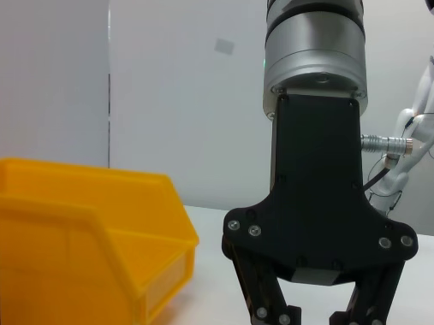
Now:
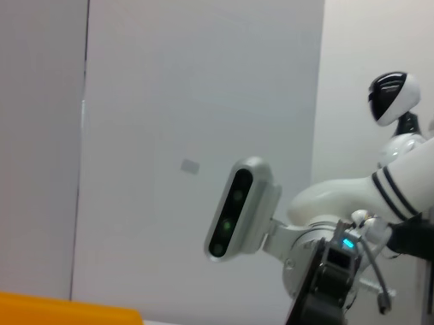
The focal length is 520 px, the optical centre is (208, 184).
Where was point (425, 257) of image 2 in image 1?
out of view
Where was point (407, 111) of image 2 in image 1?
out of view
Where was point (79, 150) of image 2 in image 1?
[108, 32]
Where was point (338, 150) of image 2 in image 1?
[387, 46]
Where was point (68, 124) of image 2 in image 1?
[95, 3]
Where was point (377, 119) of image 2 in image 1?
[431, 7]
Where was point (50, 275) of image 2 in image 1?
[86, 161]
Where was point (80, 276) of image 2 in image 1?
[117, 164]
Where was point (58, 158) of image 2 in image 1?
[87, 40]
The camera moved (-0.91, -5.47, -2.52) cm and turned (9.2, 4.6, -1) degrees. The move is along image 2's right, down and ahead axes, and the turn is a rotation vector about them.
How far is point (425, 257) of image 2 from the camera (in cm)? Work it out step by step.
Same point in image 1: out of view, so can't triangulate
Estimated depth ≈ 197.0 cm
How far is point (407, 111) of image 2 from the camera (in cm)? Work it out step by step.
Same point in image 1: out of view, so can't triangulate
Estimated depth ≈ 209.2 cm
